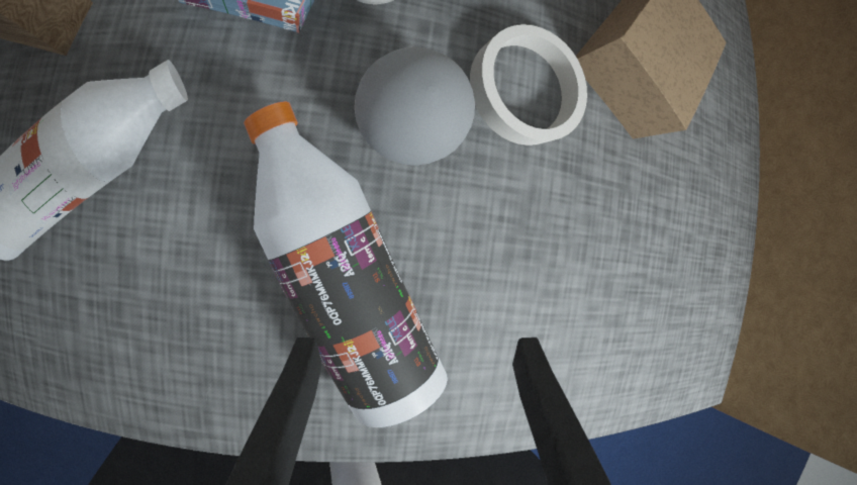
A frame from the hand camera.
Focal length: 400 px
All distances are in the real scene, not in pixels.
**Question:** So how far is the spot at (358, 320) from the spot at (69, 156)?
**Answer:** 19.7 centimeters

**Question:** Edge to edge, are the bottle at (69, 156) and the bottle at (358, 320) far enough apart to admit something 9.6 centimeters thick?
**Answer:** Nope

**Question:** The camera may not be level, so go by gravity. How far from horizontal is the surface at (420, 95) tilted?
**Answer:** 10 degrees

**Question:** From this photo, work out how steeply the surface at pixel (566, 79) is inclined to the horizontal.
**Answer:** 90 degrees

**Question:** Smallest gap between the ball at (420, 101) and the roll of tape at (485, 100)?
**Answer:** 2.2 centimeters

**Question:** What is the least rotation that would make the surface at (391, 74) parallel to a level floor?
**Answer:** 38 degrees

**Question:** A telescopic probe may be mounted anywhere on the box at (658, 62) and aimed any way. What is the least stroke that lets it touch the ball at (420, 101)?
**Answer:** 12.5 centimeters

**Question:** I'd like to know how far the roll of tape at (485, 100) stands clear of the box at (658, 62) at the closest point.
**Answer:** 1.2 centimeters

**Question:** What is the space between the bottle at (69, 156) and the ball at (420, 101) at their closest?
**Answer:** 10.7 centimeters

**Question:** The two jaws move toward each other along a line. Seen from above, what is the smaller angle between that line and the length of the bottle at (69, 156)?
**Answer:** 27 degrees

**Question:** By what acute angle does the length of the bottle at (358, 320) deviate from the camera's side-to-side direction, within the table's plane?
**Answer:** 66 degrees

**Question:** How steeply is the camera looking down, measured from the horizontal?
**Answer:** 73 degrees

